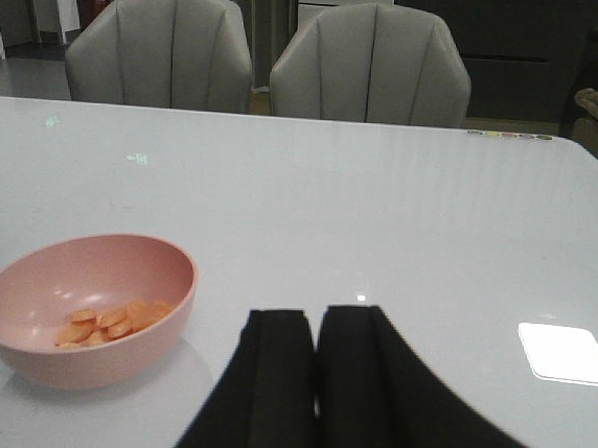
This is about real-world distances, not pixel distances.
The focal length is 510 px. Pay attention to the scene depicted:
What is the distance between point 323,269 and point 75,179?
353 millimetres

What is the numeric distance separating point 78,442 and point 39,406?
1.67 inches

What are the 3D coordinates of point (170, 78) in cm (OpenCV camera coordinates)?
(-33.1, -37.6, 132.7)

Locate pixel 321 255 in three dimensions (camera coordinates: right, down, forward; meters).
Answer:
(0.021, 0.030, 0.490)

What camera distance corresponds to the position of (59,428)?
309mm

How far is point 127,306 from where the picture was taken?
1.252 feet

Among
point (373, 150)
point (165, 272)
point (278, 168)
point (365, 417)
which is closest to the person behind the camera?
point (365, 417)

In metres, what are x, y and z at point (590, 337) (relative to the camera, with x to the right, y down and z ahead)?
(0.221, 0.086, 0.395)

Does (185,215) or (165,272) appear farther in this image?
(185,215)

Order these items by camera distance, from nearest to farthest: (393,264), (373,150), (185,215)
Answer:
(393,264) < (185,215) < (373,150)

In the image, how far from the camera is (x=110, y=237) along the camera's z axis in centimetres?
38.8

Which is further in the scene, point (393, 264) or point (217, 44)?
point (217, 44)

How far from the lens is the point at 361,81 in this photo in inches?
48.21

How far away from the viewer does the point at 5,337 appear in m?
0.318

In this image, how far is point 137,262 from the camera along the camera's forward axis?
0.392 meters

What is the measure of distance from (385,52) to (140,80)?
61.9 centimetres

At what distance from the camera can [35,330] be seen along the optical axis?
34.5cm

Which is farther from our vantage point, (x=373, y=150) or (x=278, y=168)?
(x=373, y=150)

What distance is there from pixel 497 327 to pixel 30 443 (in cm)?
32.5

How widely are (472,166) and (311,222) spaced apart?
28.4cm

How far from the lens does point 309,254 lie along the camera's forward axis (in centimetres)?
49.1

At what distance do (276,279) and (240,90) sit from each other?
846mm

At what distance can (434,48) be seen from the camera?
113.1cm
